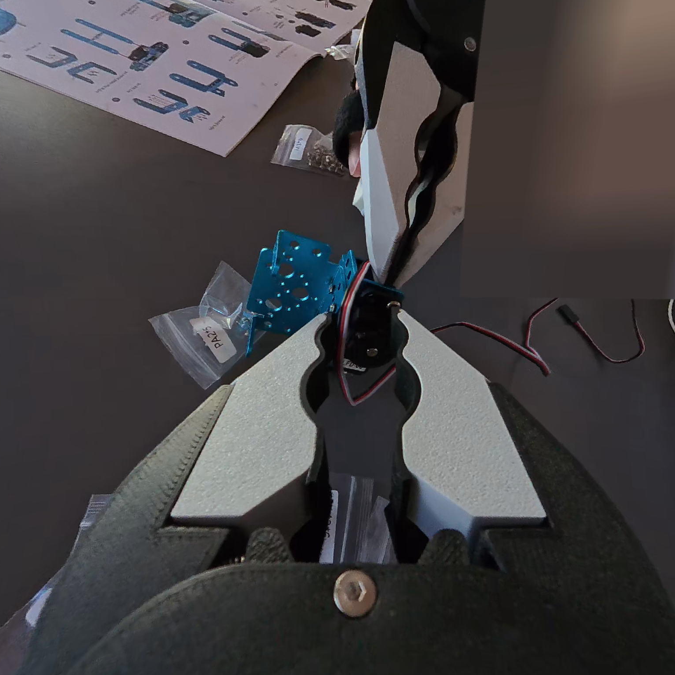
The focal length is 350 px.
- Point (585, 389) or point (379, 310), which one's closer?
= point (379, 310)
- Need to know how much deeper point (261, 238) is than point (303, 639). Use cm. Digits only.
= 18.8
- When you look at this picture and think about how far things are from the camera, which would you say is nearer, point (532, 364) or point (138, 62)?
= point (532, 364)
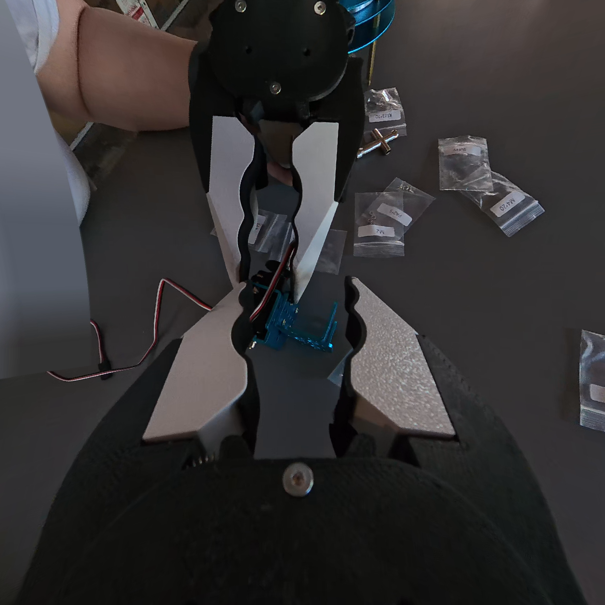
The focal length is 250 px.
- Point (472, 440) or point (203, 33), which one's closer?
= point (472, 440)
